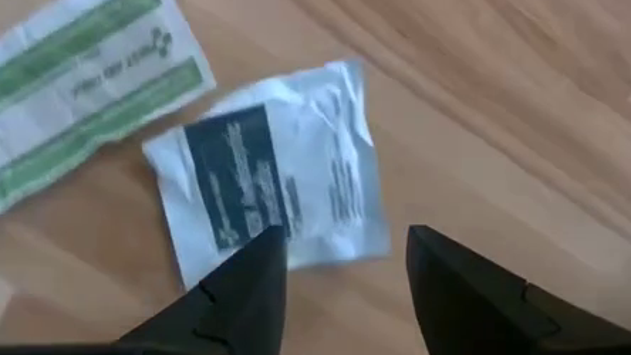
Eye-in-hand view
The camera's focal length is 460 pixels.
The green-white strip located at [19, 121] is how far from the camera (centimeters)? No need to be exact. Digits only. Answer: 11
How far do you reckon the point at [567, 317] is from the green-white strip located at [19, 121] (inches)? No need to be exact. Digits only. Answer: 5
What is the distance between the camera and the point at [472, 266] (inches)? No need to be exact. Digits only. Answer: 3
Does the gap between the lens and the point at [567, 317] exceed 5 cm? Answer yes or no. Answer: Yes
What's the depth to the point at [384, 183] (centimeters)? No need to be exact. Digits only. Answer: 13
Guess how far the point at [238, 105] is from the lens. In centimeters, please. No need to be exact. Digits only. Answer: 11
